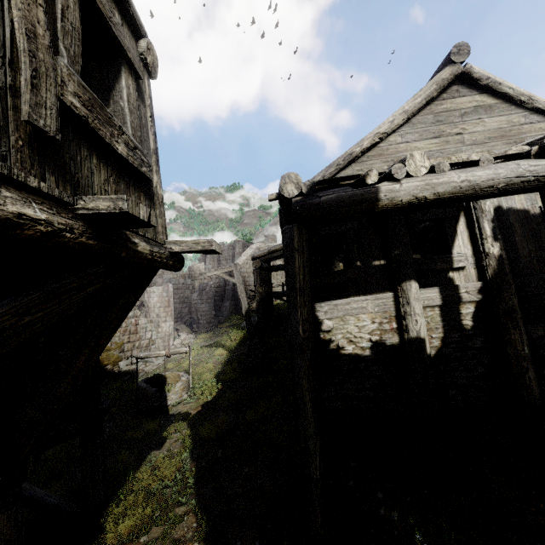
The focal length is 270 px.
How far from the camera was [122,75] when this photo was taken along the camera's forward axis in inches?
114

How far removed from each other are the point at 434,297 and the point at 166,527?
23.5 ft

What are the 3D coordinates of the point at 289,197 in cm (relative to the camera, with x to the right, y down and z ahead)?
(31, -132, 478)

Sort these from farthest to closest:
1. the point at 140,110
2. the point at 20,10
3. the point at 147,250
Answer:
the point at 140,110, the point at 147,250, the point at 20,10

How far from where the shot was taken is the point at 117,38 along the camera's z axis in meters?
2.70

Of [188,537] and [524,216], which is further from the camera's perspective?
[524,216]

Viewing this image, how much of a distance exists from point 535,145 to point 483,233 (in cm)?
213

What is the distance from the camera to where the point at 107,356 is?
14805 mm

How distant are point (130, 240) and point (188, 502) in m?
5.69

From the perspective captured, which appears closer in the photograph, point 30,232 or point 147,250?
point 30,232

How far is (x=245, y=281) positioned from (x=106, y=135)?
27284 millimetres

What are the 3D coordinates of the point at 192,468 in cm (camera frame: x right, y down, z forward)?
(-193, 470, 653)

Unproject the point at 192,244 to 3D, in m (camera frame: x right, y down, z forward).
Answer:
(-0.99, -0.34, 3.35)

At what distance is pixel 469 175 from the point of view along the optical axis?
456 cm

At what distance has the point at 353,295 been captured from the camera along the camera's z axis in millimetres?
6633

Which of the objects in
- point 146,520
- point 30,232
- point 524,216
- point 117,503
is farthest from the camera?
point 524,216

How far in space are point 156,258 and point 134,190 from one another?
0.76m

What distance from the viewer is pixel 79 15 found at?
2.19 metres

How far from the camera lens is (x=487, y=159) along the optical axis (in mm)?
4758

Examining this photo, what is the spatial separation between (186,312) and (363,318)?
24194 millimetres

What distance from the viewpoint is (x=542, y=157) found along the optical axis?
4676mm

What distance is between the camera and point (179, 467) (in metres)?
6.57

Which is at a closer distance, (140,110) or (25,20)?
(25,20)
